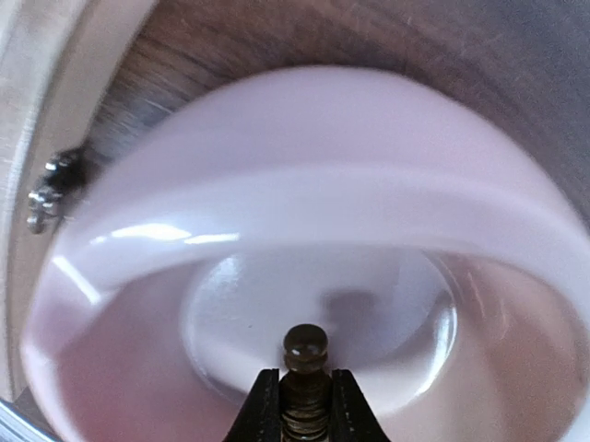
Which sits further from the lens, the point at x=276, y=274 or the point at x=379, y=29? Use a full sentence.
Between the point at x=276, y=274 and the point at x=379, y=29, the one that lies farther from the camera is the point at x=276, y=274.
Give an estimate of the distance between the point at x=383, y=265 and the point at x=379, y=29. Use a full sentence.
In the real scene, the point at x=383, y=265 and the point at x=379, y=29 are separated by 6.1 cm, point to point.
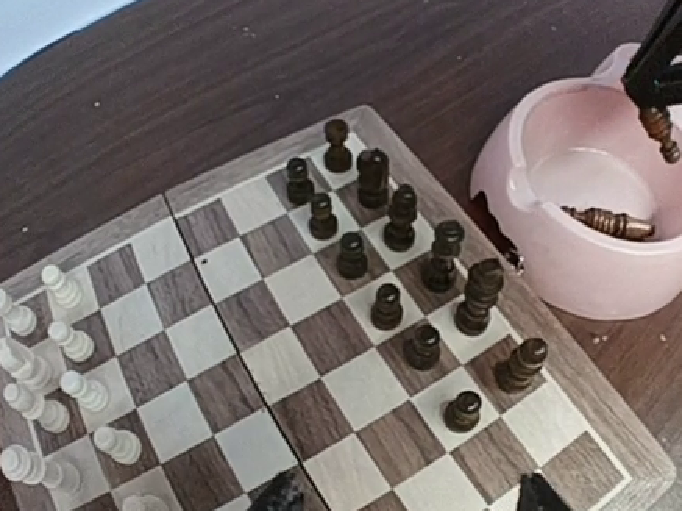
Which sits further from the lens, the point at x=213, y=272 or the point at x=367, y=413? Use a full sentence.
Between the point at x=213, y=272 and the point at x=367, y=413, the one that lies farther from the camera is the point at x=213, y=272.
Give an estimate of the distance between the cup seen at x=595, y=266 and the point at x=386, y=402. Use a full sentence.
In the real scene, the cup seen at x=595, y=266 and the point at x=386, y=402 are separated by 12.7 cm, point to point.
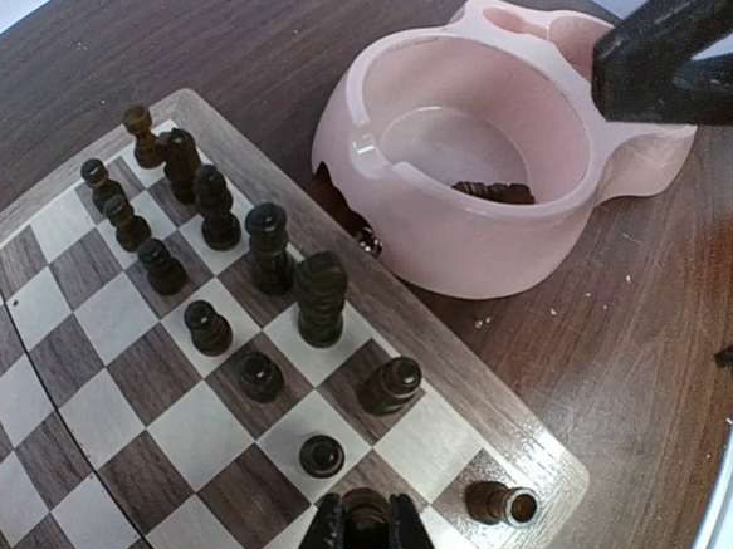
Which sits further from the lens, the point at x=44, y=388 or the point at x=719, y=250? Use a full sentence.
Between the point at x=44, y=388 and the point at x=719, y=250, the one that lies farther from the camera is the point at x=719, y=250.
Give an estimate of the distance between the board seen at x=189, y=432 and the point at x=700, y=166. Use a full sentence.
In the real scene, the board seen at x=189, y=432 and the point at x=700, y=166 are separated by 42.1 cm, point to point.
